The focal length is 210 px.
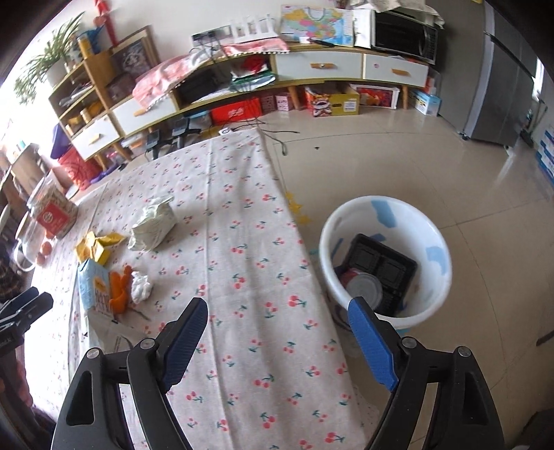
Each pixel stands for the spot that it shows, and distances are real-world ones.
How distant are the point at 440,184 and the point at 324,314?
2.801 ft

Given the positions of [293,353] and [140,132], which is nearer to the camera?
[293,353]

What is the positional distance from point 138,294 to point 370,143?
1.008 m

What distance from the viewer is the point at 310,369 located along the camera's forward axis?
0.177 meters

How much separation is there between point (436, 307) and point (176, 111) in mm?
1279

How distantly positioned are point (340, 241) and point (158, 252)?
0.276 meters

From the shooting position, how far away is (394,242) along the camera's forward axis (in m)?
0.335

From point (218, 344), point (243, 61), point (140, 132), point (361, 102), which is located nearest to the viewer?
point (218, 344)

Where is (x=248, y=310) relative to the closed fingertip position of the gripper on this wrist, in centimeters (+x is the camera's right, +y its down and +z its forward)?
(-3.2, 3.3, 8.3)

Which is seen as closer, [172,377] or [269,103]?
[172,377]

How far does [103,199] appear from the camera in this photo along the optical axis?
0.363 metres

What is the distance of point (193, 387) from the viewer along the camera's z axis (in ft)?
0.562

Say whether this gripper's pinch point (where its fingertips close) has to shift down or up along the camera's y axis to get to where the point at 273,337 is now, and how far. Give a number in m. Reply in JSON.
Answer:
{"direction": "down", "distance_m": 0.057}

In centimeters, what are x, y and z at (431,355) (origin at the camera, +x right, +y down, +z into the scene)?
(6.2, 4.5, 6.1)

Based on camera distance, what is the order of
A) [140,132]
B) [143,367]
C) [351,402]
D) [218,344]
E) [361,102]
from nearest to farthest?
[143,367] → [351,402] → [218,344] → [140,132] → [361,102]

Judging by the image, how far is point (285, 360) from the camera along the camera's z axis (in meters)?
0.185

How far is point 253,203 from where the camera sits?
0.293 meters

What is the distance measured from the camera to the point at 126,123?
0.834m

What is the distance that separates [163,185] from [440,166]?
107.4 cm

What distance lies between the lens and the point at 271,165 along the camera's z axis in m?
0.337

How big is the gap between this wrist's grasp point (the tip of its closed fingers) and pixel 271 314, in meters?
0.091

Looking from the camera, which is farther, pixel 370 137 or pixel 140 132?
pixel 140 132

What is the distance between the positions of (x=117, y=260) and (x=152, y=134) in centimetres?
104.0

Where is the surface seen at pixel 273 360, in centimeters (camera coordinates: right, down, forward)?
(-0.5, 11.3, 18.5)

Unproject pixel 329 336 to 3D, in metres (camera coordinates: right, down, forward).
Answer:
(0.050, 0.091, 0.193)

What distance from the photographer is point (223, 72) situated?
2.854 feet

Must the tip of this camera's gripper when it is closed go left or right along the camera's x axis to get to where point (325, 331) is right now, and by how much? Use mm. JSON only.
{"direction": "right", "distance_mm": 45}
